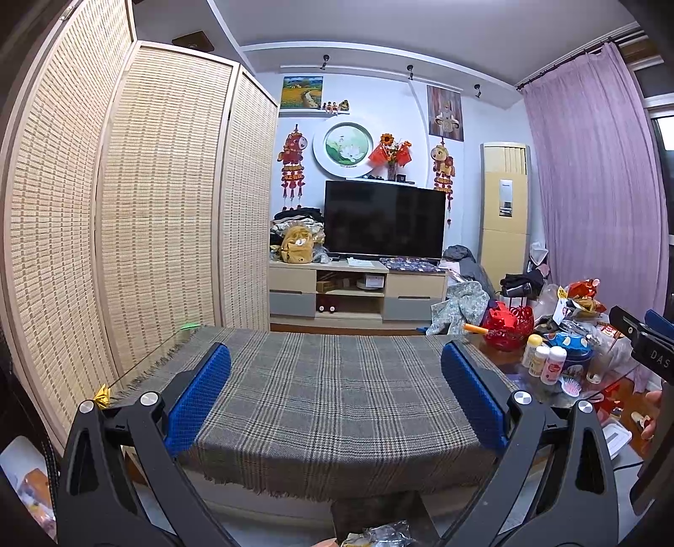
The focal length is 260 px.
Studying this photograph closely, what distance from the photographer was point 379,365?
692 mm

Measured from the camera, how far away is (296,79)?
2.072 metres

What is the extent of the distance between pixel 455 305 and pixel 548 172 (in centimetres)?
154.9

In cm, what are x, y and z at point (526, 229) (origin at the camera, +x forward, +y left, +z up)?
(174.7, -159.0, 35.2)

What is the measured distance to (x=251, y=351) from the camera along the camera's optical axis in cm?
71.7

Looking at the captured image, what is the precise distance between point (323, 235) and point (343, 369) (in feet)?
5.230

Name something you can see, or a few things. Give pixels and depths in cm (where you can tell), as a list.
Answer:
- coffee table [500, 362]: 68.4 cm
- plaid cloth [337, 400]: 52.9 cm
- small yellow scrap [102, 394]
- crumpled clear wrapper [386, 535]

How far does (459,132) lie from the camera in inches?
85.68

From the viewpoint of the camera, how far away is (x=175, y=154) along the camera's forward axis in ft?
2.343

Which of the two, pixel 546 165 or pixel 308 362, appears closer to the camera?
pixel 308 362

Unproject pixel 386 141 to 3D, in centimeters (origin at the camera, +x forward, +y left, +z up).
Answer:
(213.1, -44.3, 119.0)

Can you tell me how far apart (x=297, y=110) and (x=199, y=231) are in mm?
1896

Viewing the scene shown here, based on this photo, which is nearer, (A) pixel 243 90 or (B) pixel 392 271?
(A) pixel 243 90

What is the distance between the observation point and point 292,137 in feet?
7.208

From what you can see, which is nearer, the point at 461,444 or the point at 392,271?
the point at 461,444

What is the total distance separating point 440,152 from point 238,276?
7.160 feet

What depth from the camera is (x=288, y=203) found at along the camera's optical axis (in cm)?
230.3

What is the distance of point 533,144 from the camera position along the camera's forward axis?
1768 mm
